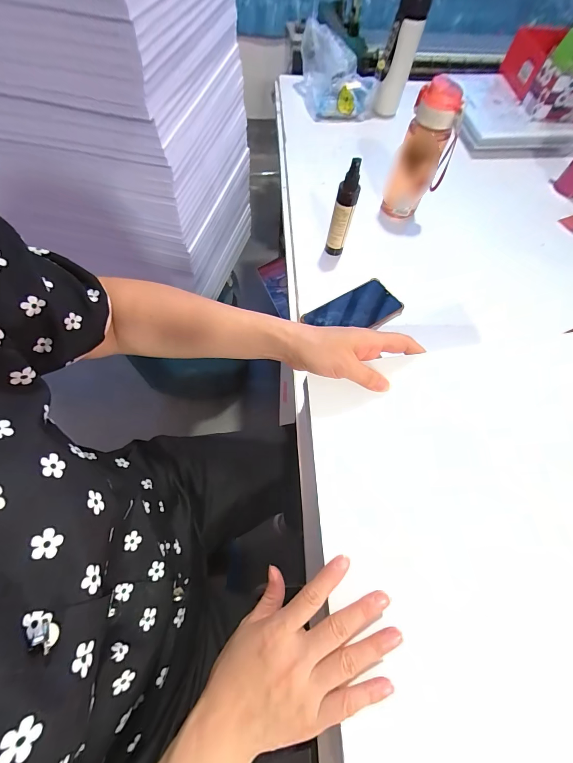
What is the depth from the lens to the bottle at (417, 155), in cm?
58.5
